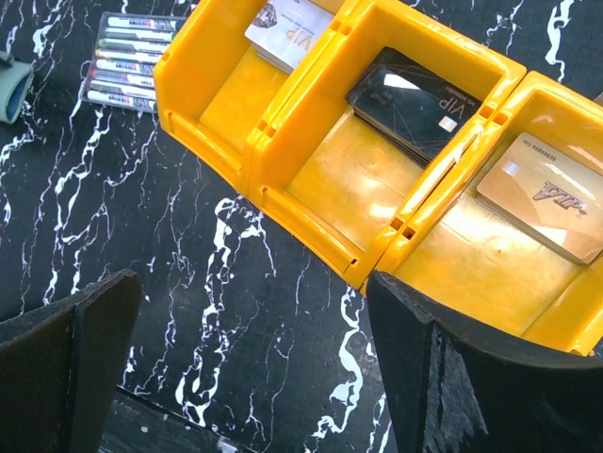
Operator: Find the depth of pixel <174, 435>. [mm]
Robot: 385 millimeters.
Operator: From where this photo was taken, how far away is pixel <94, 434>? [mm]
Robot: 105 millimeters.
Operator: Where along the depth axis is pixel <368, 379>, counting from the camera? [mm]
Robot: 340 millimeters.
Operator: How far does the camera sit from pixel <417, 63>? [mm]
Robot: 325 millimeters.
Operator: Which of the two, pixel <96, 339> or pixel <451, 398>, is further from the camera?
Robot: Pixel <96, 339>.
